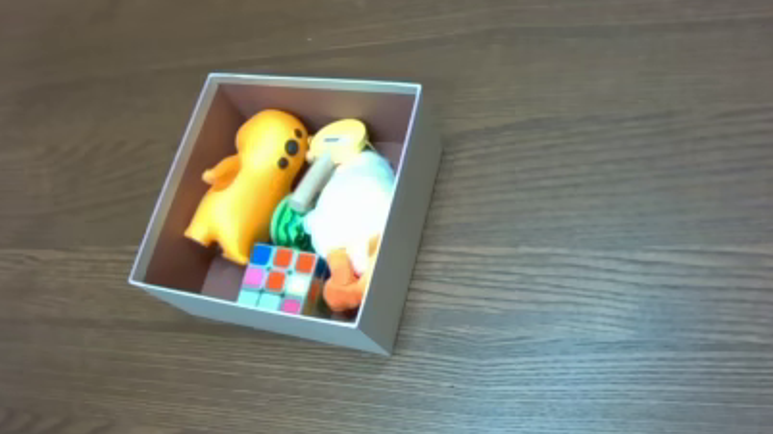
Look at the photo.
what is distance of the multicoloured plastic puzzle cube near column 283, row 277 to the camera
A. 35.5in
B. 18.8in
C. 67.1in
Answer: B.
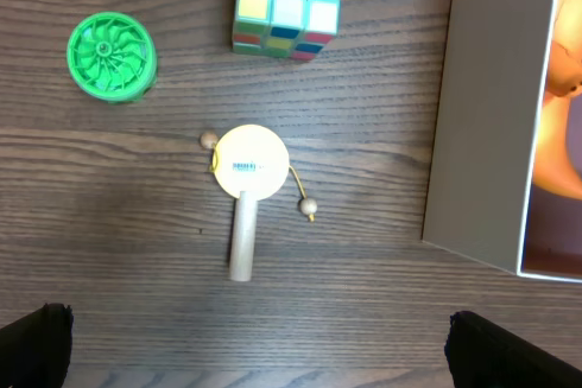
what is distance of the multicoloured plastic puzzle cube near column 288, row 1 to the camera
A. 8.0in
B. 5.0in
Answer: A.
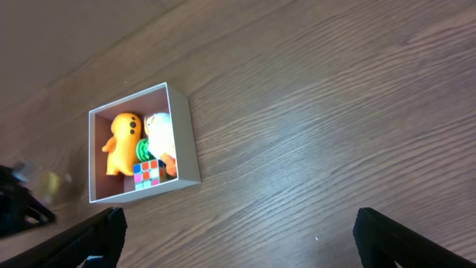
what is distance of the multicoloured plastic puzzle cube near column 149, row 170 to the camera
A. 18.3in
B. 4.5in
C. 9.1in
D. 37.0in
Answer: A.
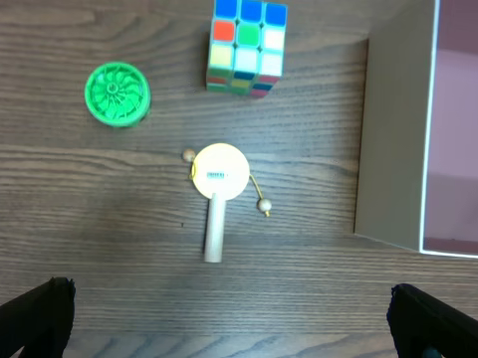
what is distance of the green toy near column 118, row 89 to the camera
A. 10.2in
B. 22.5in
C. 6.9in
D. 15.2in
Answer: A.
